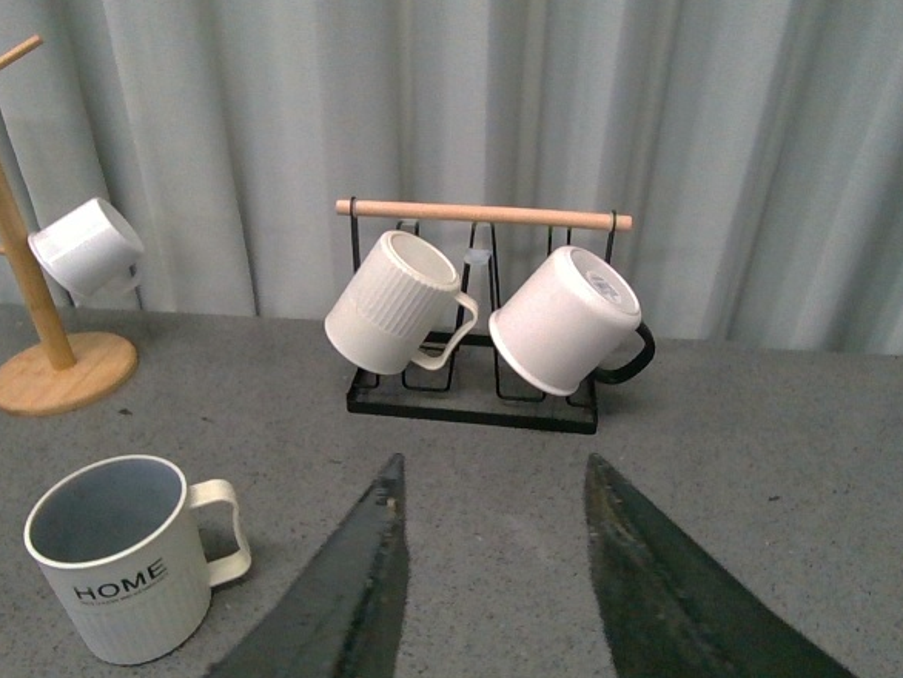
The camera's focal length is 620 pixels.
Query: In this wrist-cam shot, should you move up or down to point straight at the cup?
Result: down
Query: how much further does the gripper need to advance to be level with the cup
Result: about 132 mm
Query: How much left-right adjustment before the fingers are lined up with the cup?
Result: 166 mm to the left
